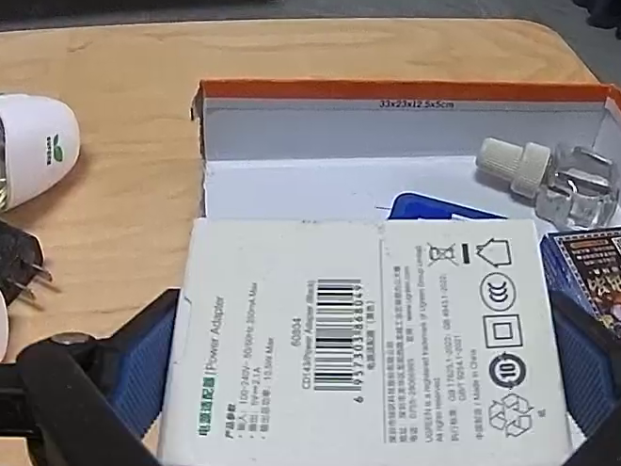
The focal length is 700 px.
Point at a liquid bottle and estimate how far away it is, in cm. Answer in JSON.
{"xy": [569, 182], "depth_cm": 33.9}
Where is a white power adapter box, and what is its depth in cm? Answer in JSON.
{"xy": [340, 361], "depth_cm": 12.2}
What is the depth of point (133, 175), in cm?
34.7
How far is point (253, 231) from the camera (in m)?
0.142
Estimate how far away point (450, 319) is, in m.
0.129
